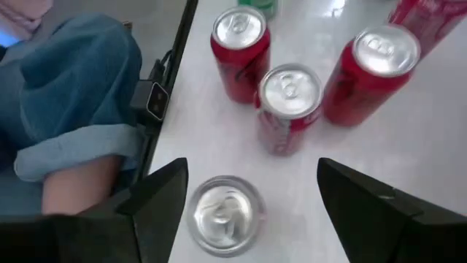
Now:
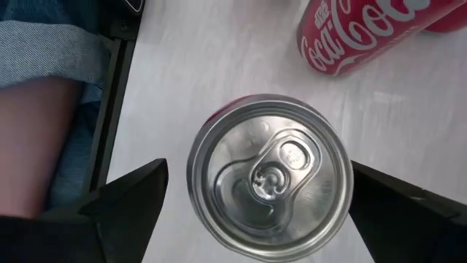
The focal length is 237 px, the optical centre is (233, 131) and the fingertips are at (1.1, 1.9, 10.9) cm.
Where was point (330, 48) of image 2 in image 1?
[269, 142]
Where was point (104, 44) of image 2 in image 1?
[141, 134]
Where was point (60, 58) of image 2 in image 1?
[116, 144]
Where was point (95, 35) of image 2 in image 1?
[136, 128]
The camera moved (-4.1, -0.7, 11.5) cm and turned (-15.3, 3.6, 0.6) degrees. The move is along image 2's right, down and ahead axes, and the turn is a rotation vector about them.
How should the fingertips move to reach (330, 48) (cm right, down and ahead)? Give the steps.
Same point in image 1: (269, 142)
Lens distortion: small
Corrected for the turn = (269, 142) rotated by (15.3, -3.6, -0.6) degrees = (254, 78)
Parallax in x = 254 - 330 = -76 px
Pixels from centre = 254 - 233 = 21 px
Depth = (focal length * move right - pixels from centre * move ahead) / parallax = (237 * (-4.1) - 21 * 11.5) / (-76) = (-971.7 - 241.5) / (-76) = -1213.2 / (-76) = 16.0 cm
Right of the camera = (x - centre x) * depth / focal length = (330 - 233) * 16.0 / 237 = 6.5 cm
Down from the camera = (y - centre y) * depth / focal length = (48 - 131) * 16.0 / 237 = -5.6 cm
Offset = (right, down, depth) - fingertips = (6.5, -5.6, 16.0) - (1.1, 1.9, 10.9) = (5.4, -7.5, 5.1) cm
Would closing now pinch that exact spot? no
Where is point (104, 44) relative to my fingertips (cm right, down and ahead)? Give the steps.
Same point in image 1: (141, 134)
Lens distortion: small
Corrected for the turn = (141, 134) rotated by (15.3, -3.6, -0.6) degrees = (120, 70)
Parallax in y = 70 - 44 = 26 px
Pixels from centre = 70 - 131 = -61 px
Depth = (focal length * move down - pixels from centre * move ahead) / parallax = (237 * (-0.7) - (-61) * 11.5) / 26 = (-165.9 - (-701.5)) / 26 = 535.6 / 26 = 20.6 cm
Right of the camera = (x - centre x) * depth / focal length = (104 - 233) * 20.6 / 237 = -11.2 cm
Down from the camera = (y - centre y) * depth / focal length = (44 - 131) * 20.6 / 237 = -7.6 cm
Offset = (right, down, depth) - fingertips = (-11.2, -7.6, 20.6) - (1.1, 1.9, 10.9) = (-12.3, -9.5, 9.7) cm
Would closing now pinch that exact spot? no
